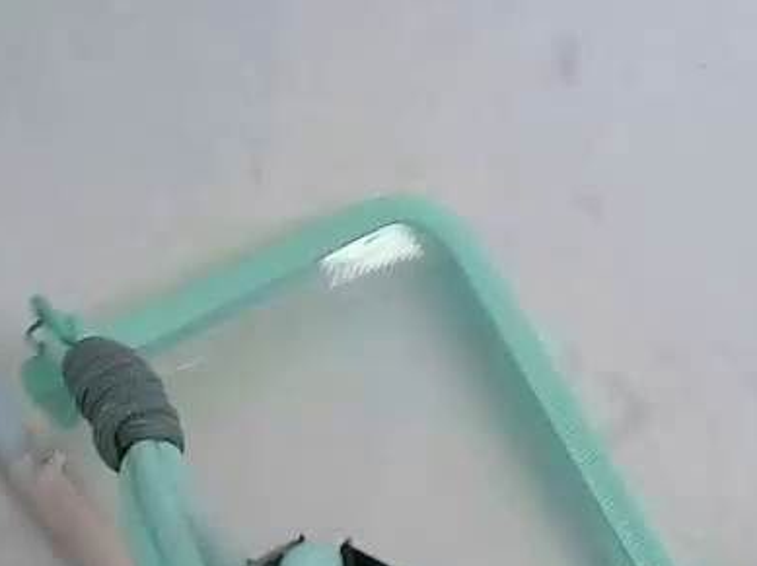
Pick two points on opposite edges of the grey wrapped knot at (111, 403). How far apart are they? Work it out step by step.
Real size ≈ 1.6 cm
Edge pixels: (83, 417), (161, 381)
Size in pixels = √((161 − 83)² + (417 − 381)²) = 86 px
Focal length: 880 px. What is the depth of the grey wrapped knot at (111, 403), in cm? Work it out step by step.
Depth = focal length × real size / size in pixels = 880 × 1.6 / 86 = 16.4 cm
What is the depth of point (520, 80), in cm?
25.7
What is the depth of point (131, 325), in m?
0.26
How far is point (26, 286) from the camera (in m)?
0.26
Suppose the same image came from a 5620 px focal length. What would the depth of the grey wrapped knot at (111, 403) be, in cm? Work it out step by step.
Depth = focal length × real size / size in pixels = 5620 × 1.6 / 86 = 104.6 cm
